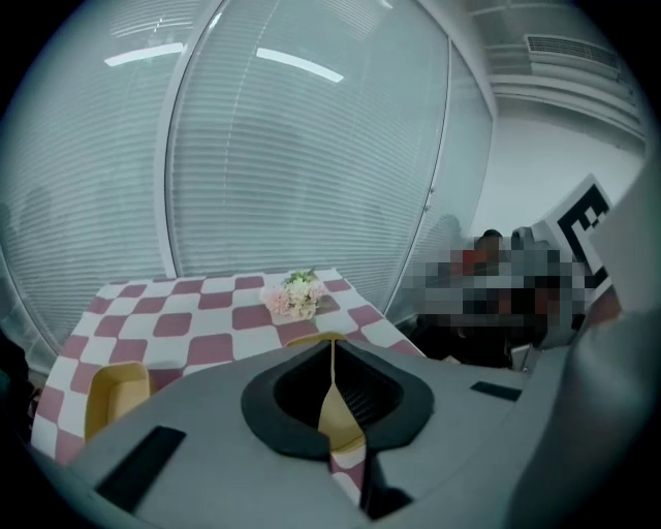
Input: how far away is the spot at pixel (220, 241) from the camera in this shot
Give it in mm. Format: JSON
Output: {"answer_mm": 403}
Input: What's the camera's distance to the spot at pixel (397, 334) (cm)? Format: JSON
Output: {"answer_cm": 34.0}
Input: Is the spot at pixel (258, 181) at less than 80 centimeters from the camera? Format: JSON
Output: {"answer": true}
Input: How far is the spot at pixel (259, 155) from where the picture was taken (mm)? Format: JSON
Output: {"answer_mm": 353}
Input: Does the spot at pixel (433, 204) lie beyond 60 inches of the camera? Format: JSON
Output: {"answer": false}
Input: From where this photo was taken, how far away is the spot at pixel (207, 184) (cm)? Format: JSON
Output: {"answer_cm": 32.2}
